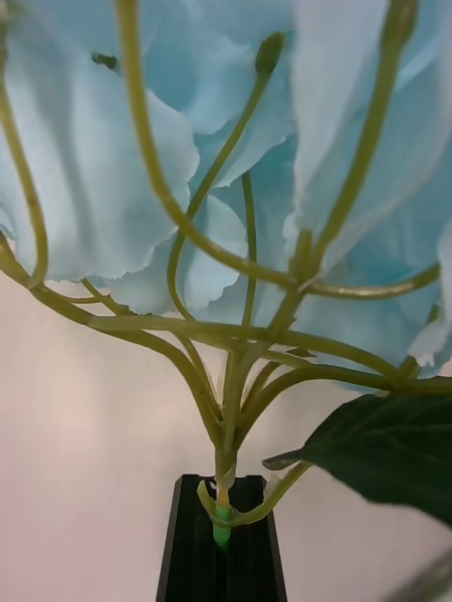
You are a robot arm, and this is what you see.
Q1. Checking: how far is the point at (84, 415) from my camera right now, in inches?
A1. 5.5

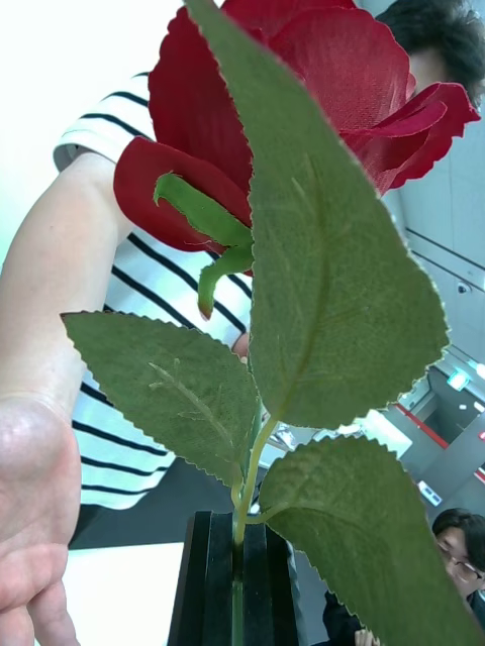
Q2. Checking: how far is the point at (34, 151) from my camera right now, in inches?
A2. 57.7

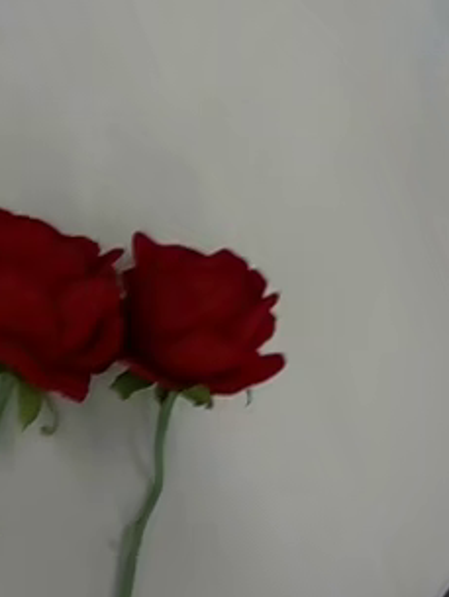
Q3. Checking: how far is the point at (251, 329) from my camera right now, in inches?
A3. 14.0

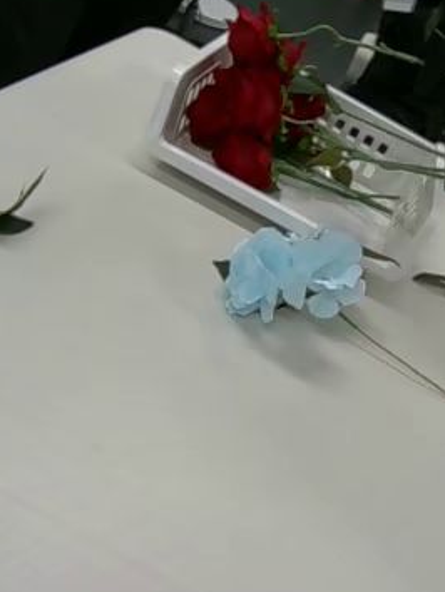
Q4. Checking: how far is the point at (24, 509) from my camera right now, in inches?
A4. 18.1

